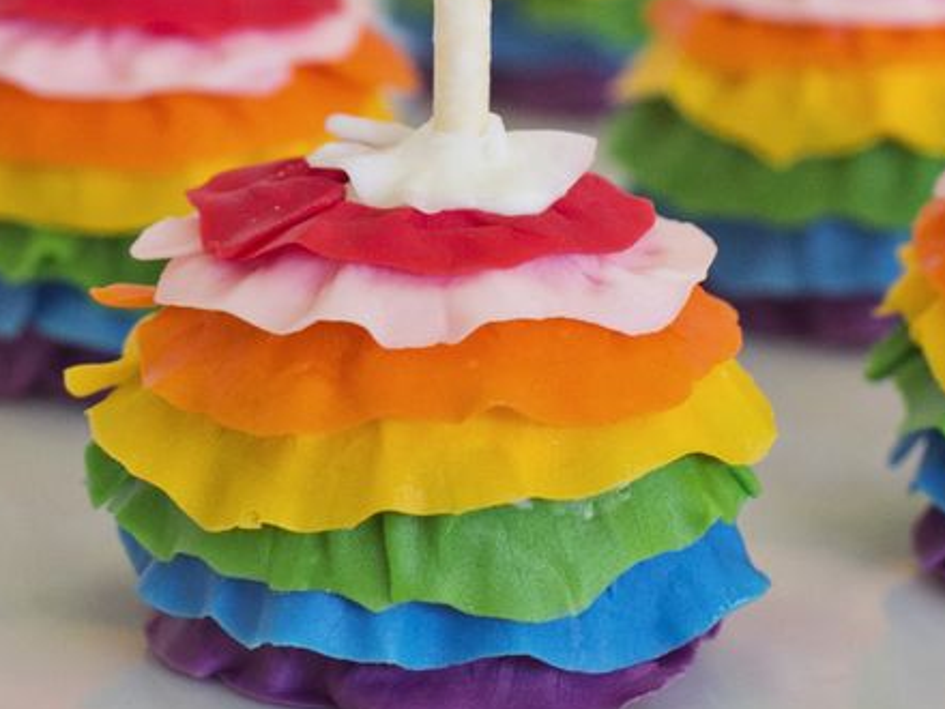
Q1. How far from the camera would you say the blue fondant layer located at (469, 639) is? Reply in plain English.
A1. About 33.4 centimetres.

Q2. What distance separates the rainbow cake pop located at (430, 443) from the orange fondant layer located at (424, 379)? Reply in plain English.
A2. approx 0.4 centimetres

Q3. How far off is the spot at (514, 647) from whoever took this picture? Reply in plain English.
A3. Estimated at 33.4 centimetres.

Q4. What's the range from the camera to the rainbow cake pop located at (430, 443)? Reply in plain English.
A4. Close to 33.3 centimetres.

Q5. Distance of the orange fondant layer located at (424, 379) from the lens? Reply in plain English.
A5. Looks like 33.3 centimetres.

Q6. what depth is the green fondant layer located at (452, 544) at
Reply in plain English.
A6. I'd estimate 33.2 centimetres.

